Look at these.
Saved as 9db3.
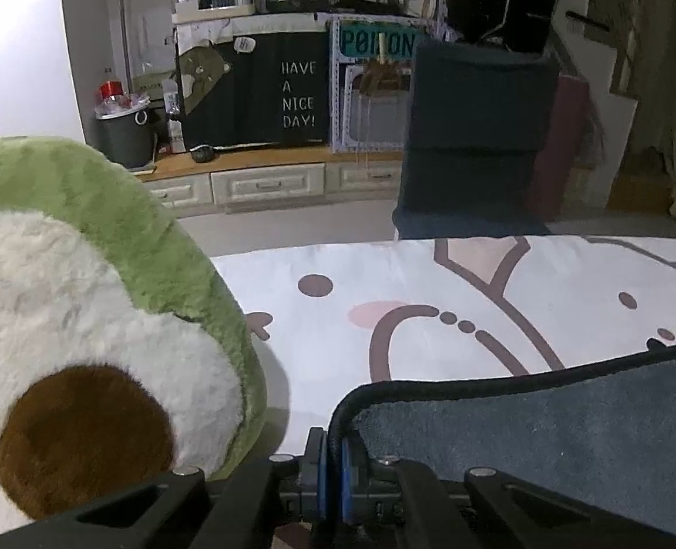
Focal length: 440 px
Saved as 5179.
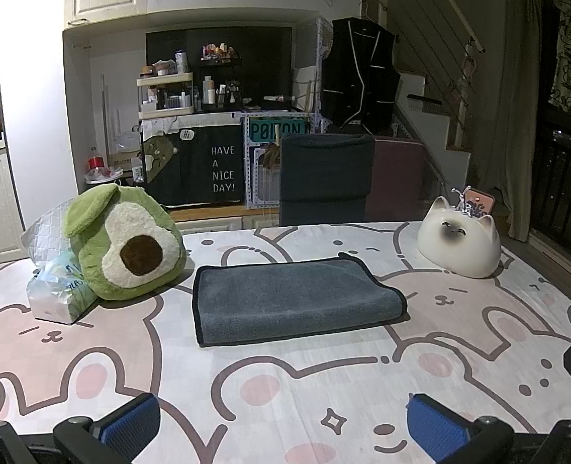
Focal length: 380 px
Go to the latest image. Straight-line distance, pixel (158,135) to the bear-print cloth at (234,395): 2.007 m.
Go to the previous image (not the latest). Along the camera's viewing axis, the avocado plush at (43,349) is 0.119 m out.
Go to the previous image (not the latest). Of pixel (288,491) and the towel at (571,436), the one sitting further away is the towel at (571,436).
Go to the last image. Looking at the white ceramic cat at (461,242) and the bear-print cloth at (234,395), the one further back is the white ceramic cat.
